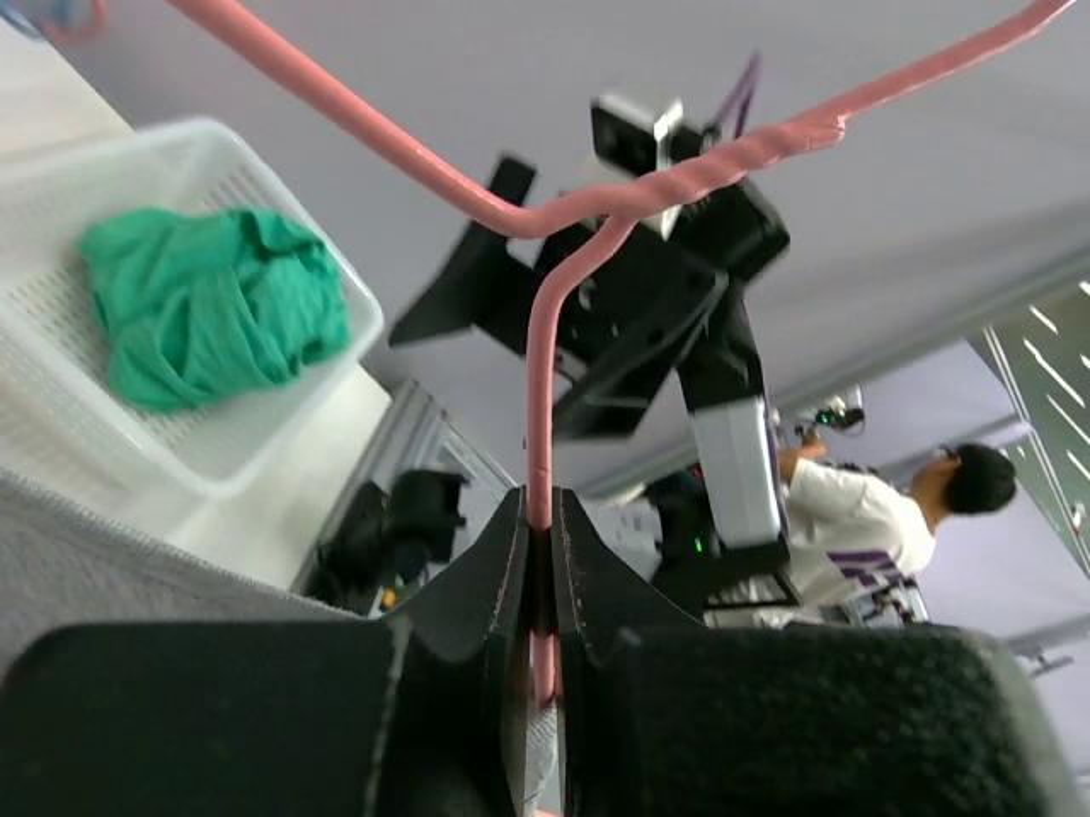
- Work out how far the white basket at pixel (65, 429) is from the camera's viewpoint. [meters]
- 0.493 m
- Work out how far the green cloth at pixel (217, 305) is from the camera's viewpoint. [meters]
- 0.555 m
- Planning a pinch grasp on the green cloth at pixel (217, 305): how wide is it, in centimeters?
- 21.8 cm
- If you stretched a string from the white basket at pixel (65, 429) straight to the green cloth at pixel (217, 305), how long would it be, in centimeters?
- 14.6 cm
